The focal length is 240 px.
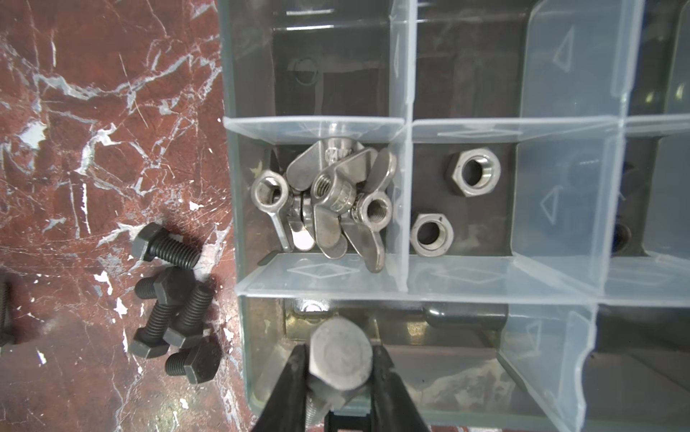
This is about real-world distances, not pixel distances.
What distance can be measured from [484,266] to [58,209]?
28.1 cm

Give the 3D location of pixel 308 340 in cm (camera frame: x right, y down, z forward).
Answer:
(-1.1, 4.4, 9.3)

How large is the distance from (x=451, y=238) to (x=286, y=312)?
0.12m

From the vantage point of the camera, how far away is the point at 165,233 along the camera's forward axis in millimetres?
159

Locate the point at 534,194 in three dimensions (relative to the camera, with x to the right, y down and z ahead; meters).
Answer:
(0.102, -0.011, 0.126)

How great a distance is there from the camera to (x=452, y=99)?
0.457ft

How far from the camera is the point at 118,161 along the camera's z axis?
0.16 metres

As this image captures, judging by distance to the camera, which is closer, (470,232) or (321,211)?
(321,211)

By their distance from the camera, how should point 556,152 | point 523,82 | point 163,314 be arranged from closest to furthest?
1. point 556,152
2. point 523,82
3. point 163,314

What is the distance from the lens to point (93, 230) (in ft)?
0.56

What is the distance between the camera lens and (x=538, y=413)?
116 mm

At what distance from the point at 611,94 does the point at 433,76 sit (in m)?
0.08

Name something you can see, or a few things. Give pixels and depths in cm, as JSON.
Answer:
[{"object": "silver hex bolt", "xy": [342, 357], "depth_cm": 8.1}]

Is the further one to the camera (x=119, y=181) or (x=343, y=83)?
(x=119, y=181)

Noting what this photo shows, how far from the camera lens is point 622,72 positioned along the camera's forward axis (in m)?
0.08

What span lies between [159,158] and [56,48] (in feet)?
0.30

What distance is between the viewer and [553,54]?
4.47 inches

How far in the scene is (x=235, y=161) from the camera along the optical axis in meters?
0.11
